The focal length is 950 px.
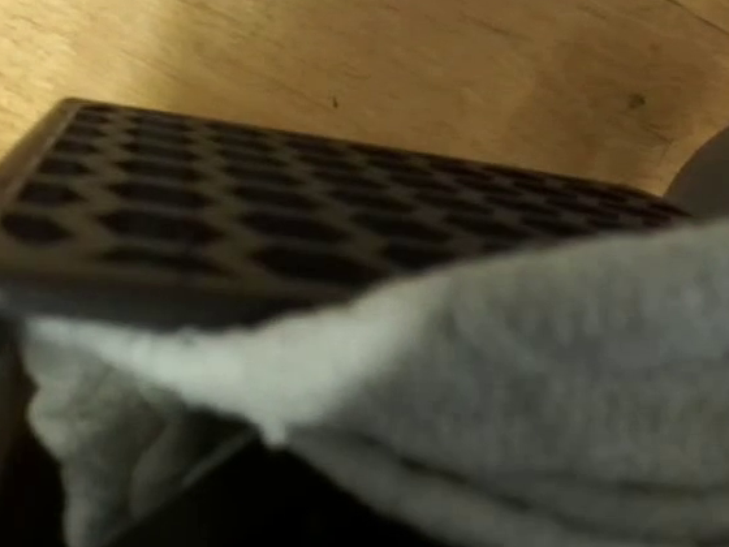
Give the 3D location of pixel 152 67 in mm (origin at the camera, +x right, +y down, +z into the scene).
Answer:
(-68, -66, 301)

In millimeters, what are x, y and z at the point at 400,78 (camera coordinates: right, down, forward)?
(11, -63, 310)

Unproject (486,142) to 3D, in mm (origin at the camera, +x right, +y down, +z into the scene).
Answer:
(40, -44, 320)

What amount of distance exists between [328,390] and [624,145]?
0.877ft

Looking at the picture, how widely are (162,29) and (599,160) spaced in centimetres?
15.1

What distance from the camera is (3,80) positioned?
0.30 metres

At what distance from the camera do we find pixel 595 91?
1.043ft

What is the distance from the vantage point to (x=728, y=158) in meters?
0.31

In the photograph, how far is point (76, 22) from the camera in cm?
29.4

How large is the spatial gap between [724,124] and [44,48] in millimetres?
225

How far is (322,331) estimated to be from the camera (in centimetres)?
8.0

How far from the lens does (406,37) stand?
306mm

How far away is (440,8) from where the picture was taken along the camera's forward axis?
30.4cm

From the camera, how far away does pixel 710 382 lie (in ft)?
0.27

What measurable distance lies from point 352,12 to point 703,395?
0.24m

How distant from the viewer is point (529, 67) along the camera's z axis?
1.027 ft
